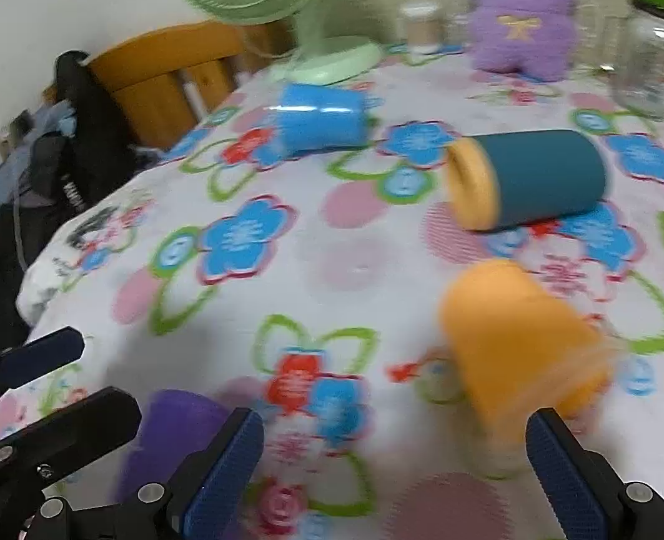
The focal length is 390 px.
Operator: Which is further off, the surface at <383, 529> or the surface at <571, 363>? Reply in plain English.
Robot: Between the surface at <383, 529> and the surface at <571, 363>, the object deeper in the scene is the surface at <383, 529>.
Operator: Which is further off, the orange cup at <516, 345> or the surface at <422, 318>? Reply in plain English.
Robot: Between the orange cup at <516, 345> and the surface at <422, 318>, the object deeper in the scene is the surface at <422, 318>.
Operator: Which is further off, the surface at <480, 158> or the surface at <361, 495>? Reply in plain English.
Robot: Between the surface at <480, 158> and the surface at <361, 495>, the object deeper in the scene is the surface at <480, 158>.
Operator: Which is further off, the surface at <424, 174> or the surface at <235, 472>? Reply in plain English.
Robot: Between the surface at <424, 174> and the surface at <235, 472>, the object deeper in the scene is the surface at <424, 174>.
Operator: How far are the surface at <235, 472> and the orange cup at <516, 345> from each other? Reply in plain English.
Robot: A string stretched from the surface at <235, 472> to the orange cup at <516, 345> would measure 0.108 metres.
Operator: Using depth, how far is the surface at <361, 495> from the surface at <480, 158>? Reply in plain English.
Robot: The estimated distance from the surface at <480, 158> to the surface at <361, 495> is 0.200 metres.
